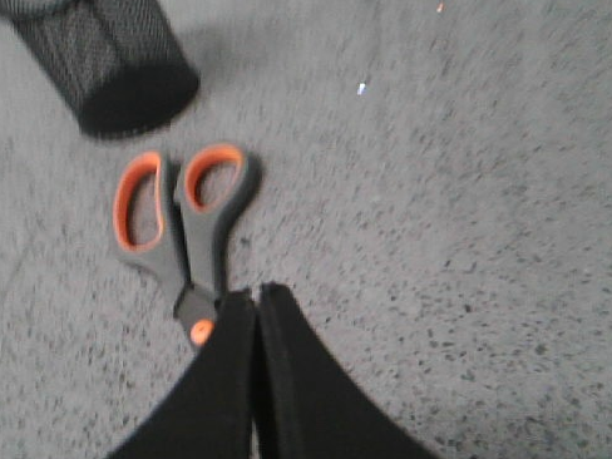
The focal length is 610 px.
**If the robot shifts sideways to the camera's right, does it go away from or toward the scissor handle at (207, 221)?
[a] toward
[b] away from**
b

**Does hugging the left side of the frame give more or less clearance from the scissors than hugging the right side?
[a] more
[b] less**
b

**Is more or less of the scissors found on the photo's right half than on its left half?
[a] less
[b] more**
a

